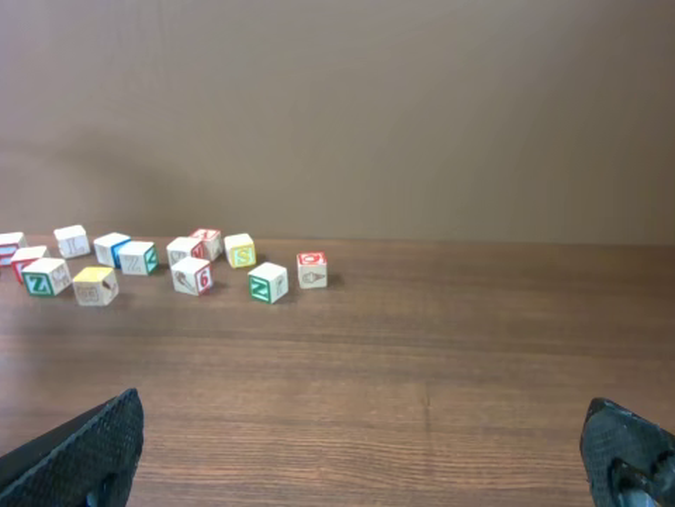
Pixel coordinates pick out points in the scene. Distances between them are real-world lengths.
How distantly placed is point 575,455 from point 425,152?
38.6 cm

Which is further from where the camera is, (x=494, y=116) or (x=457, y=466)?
(x=494, y=116)

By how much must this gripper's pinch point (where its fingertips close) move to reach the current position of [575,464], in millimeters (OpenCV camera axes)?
(156, 107, 203)

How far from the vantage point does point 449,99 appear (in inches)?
21.53

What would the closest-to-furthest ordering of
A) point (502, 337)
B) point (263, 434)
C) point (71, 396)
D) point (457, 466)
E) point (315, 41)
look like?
1. point (457, 466)
2. point (263, 434)
3. point (71, 396)
4. point (502, 337)
5. point (315, 41)

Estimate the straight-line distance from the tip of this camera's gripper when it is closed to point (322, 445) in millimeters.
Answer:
243

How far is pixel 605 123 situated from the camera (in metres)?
0.548

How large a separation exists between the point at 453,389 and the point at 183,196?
434 mm

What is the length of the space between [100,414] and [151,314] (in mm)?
409

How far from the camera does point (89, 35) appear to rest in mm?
538

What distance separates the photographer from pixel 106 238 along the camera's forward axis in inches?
21.85

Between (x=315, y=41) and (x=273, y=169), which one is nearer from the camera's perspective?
(x=315, y=41)

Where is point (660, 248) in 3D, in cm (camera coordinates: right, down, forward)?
(44.8, -0.7, 60.3)

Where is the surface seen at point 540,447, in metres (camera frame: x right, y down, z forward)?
(0.143, 0.136, 0.311)

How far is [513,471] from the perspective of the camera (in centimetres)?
29.4

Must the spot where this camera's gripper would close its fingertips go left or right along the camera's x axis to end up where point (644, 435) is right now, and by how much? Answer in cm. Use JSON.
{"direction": "right", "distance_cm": 4.6}

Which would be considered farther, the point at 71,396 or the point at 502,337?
the point at 502,337

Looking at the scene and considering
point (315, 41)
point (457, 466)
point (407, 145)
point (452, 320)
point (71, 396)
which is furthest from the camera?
point (407, 145)

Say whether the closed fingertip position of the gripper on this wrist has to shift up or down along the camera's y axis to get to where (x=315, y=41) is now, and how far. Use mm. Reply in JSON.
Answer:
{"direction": "up", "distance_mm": 279}

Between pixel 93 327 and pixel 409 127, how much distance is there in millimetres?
412

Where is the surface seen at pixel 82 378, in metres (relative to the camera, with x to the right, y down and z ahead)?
(-0.208, 0.102, 0.383)

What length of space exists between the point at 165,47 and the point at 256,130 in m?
0.137

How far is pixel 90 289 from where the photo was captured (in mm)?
474

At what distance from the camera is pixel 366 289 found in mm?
508

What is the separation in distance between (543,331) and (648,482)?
0.395m

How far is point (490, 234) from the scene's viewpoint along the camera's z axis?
0.621m

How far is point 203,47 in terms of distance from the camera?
0.536 metres
